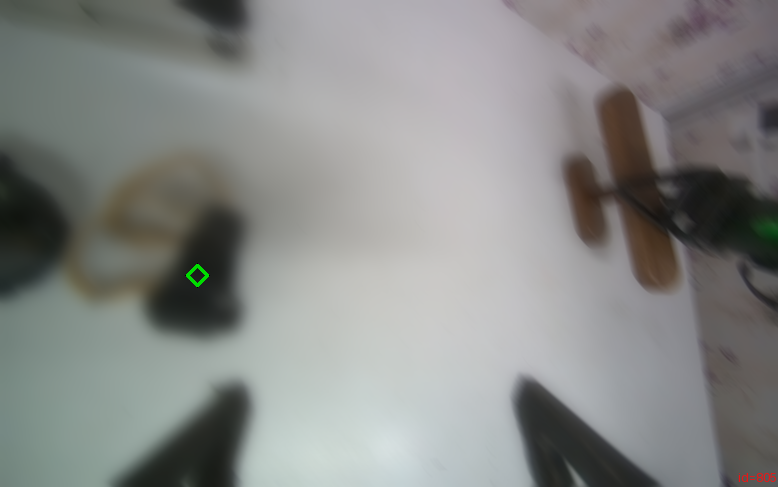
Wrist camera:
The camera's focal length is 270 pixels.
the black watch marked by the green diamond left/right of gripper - Left.
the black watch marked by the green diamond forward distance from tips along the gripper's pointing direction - 64 mm.
